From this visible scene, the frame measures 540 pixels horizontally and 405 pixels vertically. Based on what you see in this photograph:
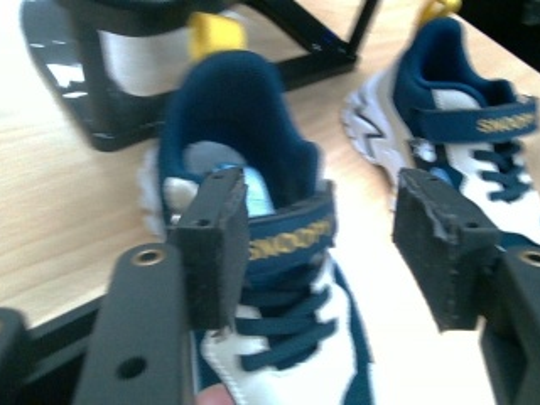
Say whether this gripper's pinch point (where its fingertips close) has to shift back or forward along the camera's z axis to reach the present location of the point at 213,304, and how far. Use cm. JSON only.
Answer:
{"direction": "back", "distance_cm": 2.6}

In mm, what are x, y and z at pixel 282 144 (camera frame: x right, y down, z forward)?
(7, -29, 184)

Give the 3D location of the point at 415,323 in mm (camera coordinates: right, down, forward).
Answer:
(92, 76, 222)

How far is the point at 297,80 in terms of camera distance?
32.7cm

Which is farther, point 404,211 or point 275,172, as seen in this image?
point 275,172

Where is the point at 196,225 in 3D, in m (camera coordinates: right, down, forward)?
(-0.015, 0.005, 0.079)

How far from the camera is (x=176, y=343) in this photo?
55 millimetres

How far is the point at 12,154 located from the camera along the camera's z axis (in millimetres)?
236

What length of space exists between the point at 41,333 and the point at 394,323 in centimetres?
19.8

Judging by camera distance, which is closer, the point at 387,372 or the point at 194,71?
the point at 194,71

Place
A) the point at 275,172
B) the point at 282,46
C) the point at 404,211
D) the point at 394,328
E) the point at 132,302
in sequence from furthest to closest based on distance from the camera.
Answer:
the point at 282,46 → the point at 394,328 → the point at 275,172 → the point at 404,211 → the point at 132,302

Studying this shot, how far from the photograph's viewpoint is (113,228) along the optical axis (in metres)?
0.220

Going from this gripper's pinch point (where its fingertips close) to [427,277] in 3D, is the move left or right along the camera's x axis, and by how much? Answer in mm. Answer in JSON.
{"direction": "right", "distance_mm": 27}

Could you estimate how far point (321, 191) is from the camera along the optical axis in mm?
152

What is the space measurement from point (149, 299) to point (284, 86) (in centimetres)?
28.4

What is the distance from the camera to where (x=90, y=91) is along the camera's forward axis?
22.1 cm

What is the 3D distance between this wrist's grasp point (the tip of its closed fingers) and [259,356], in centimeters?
7.0

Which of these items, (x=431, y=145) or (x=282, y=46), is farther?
(x=282, y=46)

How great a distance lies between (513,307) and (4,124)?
29.1 cm

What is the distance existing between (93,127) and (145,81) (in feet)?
0.245

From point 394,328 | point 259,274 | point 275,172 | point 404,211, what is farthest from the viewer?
point 394,328

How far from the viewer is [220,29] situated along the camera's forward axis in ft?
0.566

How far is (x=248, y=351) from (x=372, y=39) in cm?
40.0

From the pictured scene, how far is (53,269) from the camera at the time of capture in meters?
0.200

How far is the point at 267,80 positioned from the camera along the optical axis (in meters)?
0.176

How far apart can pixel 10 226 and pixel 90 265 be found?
0.159 feet

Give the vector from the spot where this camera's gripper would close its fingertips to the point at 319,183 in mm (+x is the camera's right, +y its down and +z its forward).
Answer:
(8, -4, 49)
